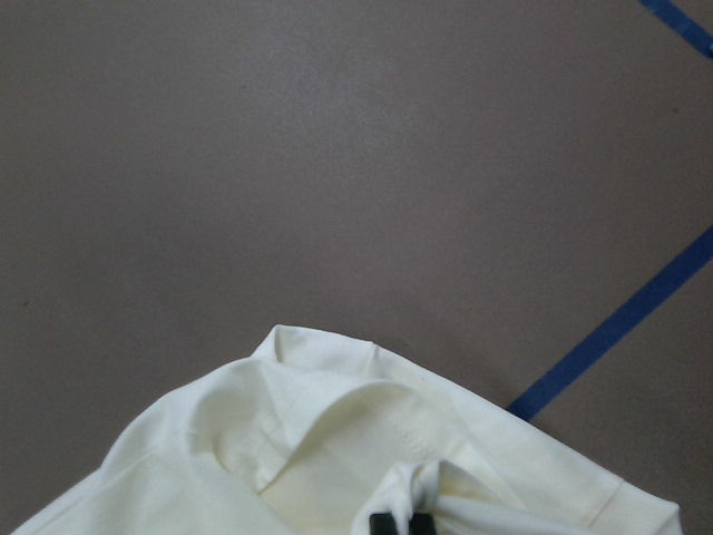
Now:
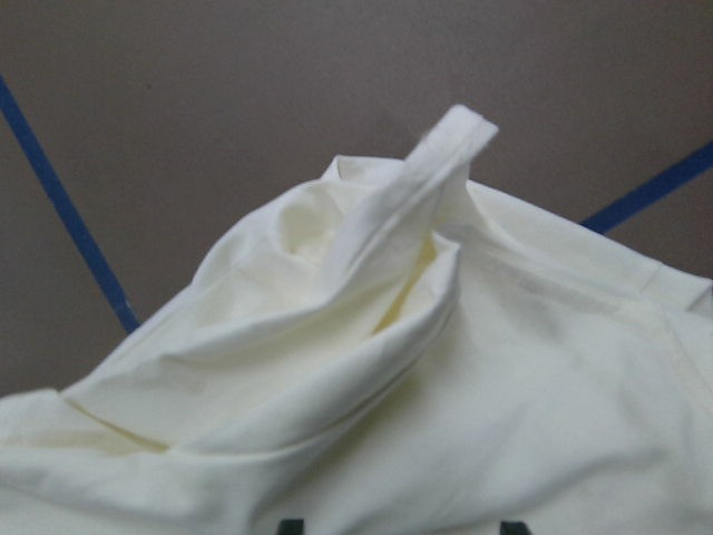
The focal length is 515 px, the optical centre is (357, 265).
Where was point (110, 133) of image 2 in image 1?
out of view
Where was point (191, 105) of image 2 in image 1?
[66, 300]
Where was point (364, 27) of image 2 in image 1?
[244, 201]
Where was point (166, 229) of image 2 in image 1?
[45, 443]
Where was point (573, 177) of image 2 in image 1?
[477, 339]
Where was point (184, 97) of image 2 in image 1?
[59, 293]
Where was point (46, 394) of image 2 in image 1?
out of view
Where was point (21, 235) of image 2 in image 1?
out of view
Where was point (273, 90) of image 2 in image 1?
[154, 276]
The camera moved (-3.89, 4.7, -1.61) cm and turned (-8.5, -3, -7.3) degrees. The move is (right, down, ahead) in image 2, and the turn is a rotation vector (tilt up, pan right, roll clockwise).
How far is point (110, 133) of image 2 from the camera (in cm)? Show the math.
In image 1: out of view, so can't triangulate
Estimated depth ≈ 27.8 cm
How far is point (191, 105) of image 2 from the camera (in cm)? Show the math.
In image 1: (66, 300)
Lens distortion: small
Corrected for the turn = (66, 300) rotated by (8.5, 3, 7.3) degrees = (102, 189)
Parallax in x = 102 - 191 = -89 px
Pixels from centre = 102 - 357 = -255 px
Depth = (focal length * move right - pixels from centre * move ahead) / parallax = (515 * (-3.89) - (-255) * (-1.61)) / (-89) = (-2003.35 - 410.55) / (-89) = -2413.9 / (-89) = 27.1 cm
